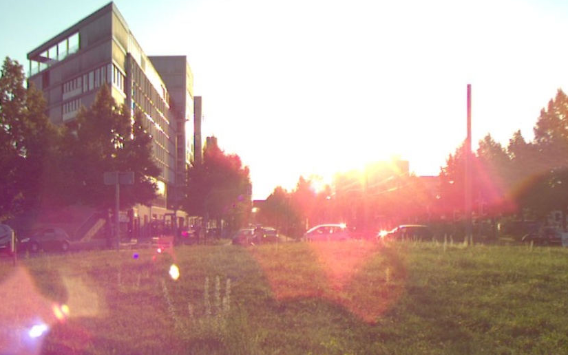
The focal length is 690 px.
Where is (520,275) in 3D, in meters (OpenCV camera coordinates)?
(4.22, 1.75, 12.97)

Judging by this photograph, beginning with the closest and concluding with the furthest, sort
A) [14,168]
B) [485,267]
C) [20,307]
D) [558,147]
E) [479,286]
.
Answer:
[20,307]
[479,286]
[485,267]
[14,168]
[558,147]

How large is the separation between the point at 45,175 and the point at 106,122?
25.5 ft

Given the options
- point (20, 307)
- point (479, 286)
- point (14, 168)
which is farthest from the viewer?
point (14, 168)

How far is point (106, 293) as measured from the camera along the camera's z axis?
1106cm

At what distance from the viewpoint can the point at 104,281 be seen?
524 inches

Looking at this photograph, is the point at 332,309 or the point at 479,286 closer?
the point at 332,309

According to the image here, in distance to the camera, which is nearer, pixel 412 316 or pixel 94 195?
pixel 412 316

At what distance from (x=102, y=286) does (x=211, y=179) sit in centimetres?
6693

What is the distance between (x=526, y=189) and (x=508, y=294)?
219ft

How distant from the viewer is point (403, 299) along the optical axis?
9.96 metres

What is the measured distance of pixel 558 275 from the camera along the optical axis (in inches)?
521

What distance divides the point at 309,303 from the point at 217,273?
199 inches

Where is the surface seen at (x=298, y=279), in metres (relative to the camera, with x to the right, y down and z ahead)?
(0.25, 1.91, 13.17)

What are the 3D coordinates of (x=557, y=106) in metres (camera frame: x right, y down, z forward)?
(27.07, -6.81, 72.98)

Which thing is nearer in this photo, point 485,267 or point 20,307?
point 20,307

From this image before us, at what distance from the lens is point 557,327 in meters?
7.60

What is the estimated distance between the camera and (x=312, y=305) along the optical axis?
9505 millimetres

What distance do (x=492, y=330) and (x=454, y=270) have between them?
7423mm

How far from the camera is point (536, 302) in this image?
31.9 feet

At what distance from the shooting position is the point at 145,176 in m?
54.0

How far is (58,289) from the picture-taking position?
11.8 m

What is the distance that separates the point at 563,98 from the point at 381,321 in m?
70.9
